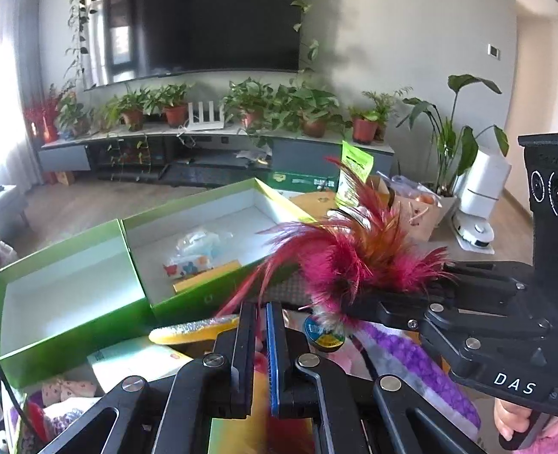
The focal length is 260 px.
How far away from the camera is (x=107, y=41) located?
4.118 ft

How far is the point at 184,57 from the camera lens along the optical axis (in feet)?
4.37

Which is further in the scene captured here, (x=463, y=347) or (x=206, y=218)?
(x=206, y=218)

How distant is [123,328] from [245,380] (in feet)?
0.89

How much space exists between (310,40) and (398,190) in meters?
0.99

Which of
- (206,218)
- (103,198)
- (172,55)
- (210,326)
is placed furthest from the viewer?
(103,198)

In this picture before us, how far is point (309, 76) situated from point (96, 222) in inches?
62.80

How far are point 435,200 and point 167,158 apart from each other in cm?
167.2

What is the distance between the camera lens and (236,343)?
0.09 m

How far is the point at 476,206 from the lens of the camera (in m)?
1.38

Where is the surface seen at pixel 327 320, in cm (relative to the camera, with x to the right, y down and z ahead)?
(2.8, 5.4, 14.4)

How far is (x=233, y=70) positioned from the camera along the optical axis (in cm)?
137.2

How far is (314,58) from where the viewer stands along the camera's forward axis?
1.33 meters

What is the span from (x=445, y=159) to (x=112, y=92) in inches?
89.93

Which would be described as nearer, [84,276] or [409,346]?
[409,346]

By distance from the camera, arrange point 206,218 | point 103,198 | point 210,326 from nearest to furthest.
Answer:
point 210,326, point 206,218, point 103,198

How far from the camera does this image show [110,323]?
0.816 feet

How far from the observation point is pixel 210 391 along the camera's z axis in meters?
0.07

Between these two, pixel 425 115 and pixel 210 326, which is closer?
pixel 210 326

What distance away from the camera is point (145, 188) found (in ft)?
5.59

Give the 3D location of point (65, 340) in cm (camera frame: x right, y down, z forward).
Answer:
(-25.0, 13.1, 21.2)

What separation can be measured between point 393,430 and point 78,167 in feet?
7.64

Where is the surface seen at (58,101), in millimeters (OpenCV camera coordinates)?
(-1758, -1063, 1397)
